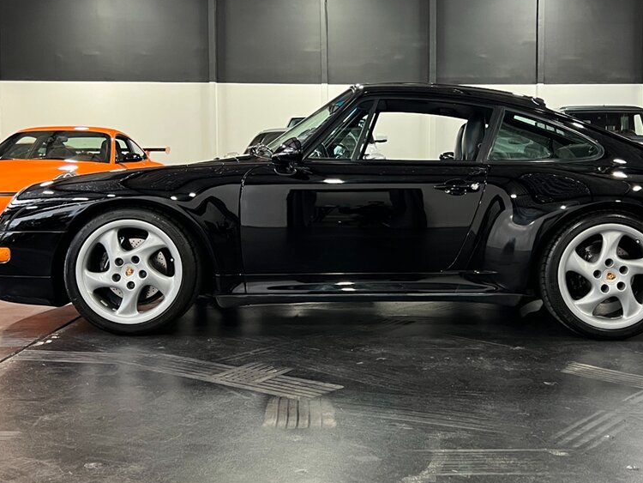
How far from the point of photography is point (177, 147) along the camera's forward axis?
14.8 meters

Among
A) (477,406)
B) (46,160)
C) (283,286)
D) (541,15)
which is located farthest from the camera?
(541,15)

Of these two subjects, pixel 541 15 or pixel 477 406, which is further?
pixel 541 15

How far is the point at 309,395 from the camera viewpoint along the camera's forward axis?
2.57 meters

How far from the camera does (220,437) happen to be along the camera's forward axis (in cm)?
222

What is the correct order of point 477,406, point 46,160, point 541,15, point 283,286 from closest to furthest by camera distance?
point 477,406
point 283,286
point 46,160
point 541,15

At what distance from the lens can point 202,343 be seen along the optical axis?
131 inches

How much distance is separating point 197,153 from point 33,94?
11.9 feet

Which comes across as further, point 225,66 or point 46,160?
point 225,66

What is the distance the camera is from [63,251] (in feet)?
11.3

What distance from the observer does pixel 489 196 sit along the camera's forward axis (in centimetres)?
316

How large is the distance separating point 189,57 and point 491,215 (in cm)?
1266

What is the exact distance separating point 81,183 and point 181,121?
38.0ft

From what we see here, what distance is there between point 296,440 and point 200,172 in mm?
1605

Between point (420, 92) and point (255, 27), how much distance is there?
39.1 ft

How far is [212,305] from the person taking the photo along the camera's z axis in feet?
13.7

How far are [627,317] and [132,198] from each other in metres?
2.48

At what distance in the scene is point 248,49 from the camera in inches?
574

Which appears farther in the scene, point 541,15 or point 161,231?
point 541,15

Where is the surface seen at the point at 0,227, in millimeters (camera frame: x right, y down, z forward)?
(-1567, -74, 3488)

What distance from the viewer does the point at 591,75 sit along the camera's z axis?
14.0m

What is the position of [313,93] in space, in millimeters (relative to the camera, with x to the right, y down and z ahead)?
(-162, -3178, 14387)

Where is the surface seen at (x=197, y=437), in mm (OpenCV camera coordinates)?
(-387, 618, 2224)
